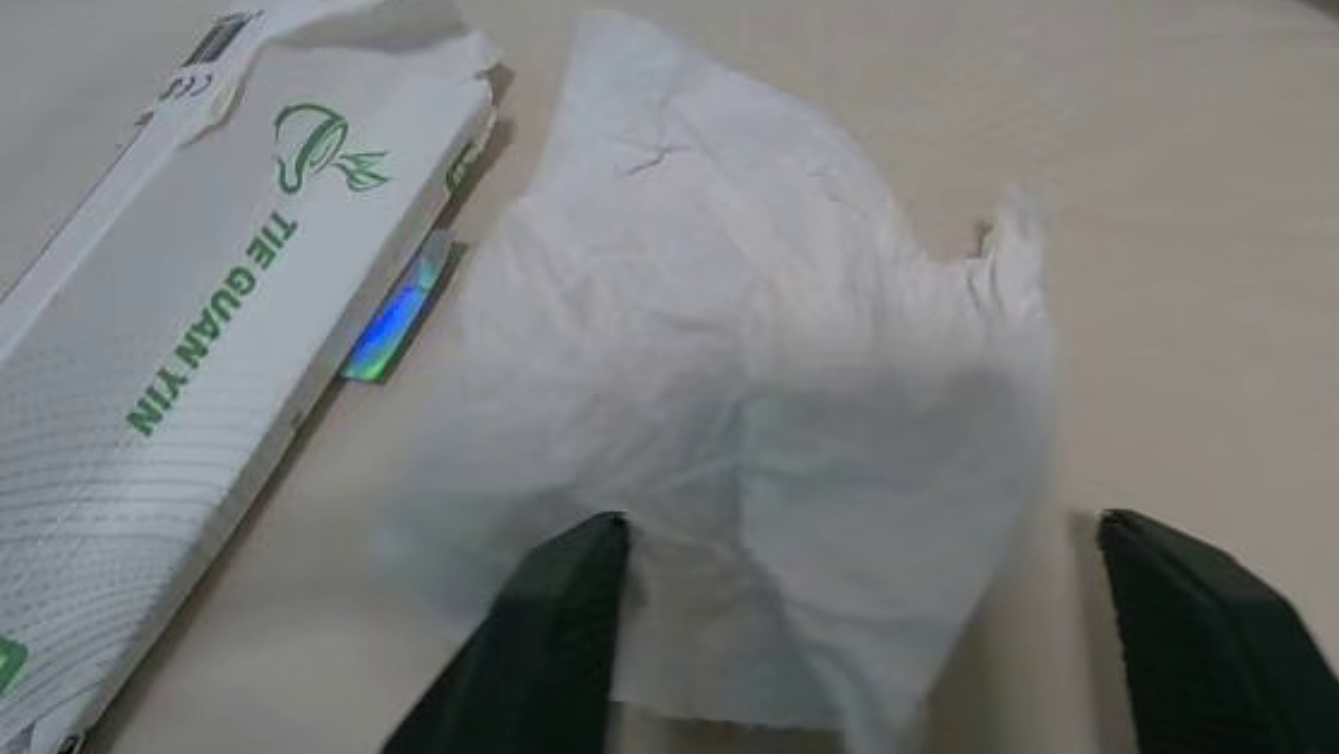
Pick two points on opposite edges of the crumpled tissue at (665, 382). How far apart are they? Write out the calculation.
Real span ≈ 6.9 cm
Endpoints: (464, 286), (1008, 546)
Span in the image = √((1008 - 464)² + (546 - 286)²) = 603 px
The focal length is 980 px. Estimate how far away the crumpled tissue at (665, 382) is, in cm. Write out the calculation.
Depth = focal length × real span / span in the image = 980 × 6.9 / 603 = 11.2 cm
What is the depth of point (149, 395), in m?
0.106
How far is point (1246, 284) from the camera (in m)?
0.133
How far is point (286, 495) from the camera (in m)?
0.111
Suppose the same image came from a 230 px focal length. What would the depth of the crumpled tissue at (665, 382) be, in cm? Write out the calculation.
Depth = focal length × real span / span in the image = 230 × 6.9 / 603 = 2.6 cm
